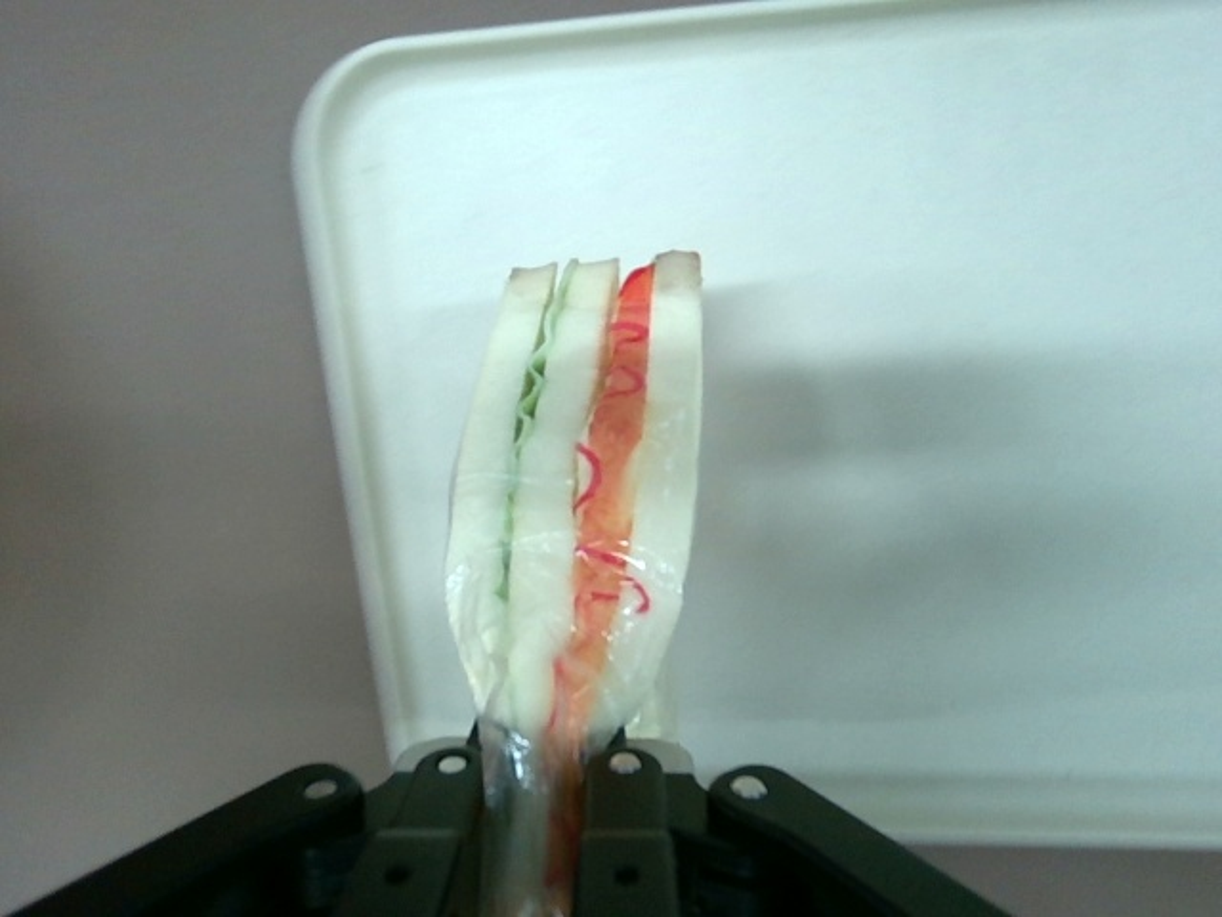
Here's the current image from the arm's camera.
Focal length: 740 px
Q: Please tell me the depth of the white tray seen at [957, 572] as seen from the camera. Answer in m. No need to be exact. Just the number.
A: 0.24
